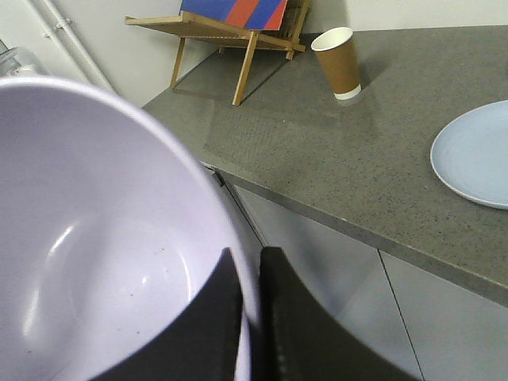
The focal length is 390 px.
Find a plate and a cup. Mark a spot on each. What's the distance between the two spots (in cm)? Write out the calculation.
Plate: at (470, 148), depth ≈ 60.5 cm
Cup: at (334, 47), depth ≈ 78.1 cm
Gap across the image ≈ 28.0 cm
Depth gap = 78.1 - 60.5 = 17.6 cm
Straight-line distance = sqrt(gap across the image^2 + depth gap^2) = sqrt(28.0^2 + 17.6^2) = 33.1 cm
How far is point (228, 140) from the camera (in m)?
0.953
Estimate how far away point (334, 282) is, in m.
0.867
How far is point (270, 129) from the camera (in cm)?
91.0
